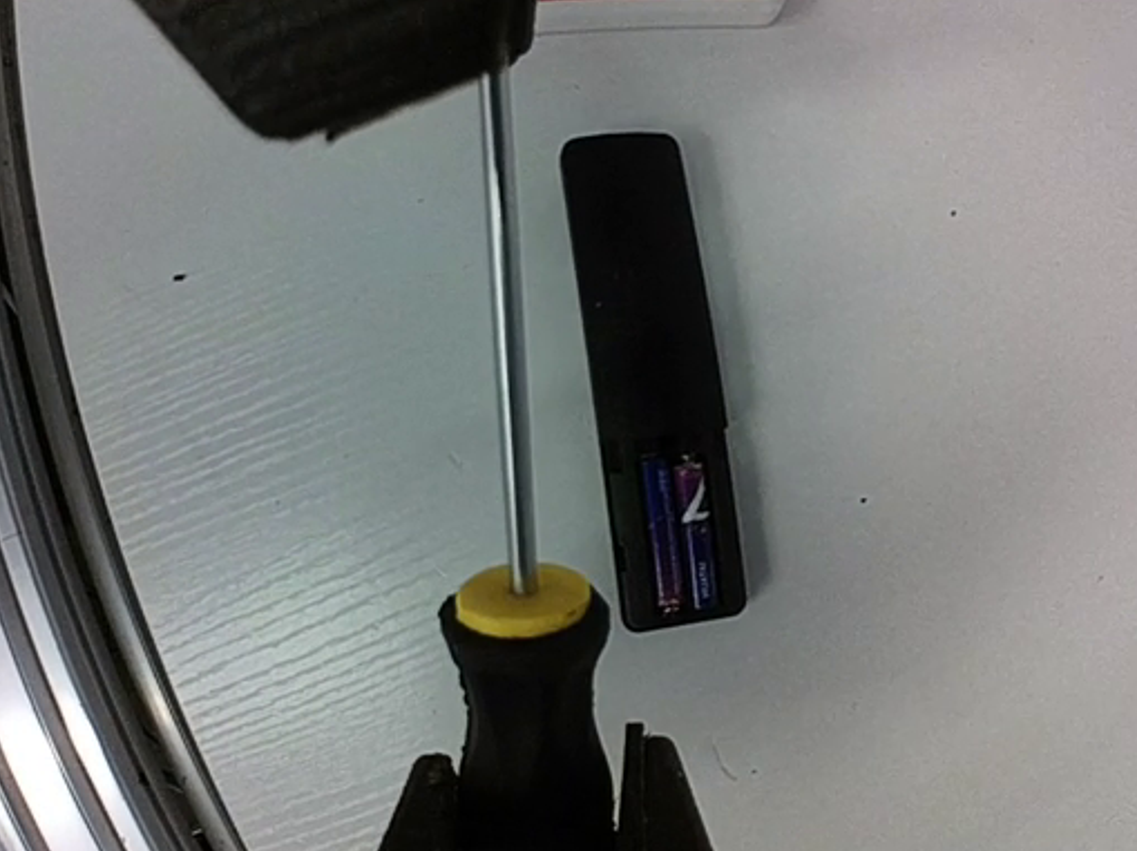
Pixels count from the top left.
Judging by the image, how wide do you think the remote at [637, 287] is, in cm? Approximately 3.9 centimeters.
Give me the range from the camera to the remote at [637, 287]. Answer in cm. Approximately 22.3 centimeters.
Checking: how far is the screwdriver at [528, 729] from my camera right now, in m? Approximately 0.075 meters.
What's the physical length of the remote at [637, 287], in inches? Approximately 5.9 inches.
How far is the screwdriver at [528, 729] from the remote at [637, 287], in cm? Approximately 16.5 centimeters.
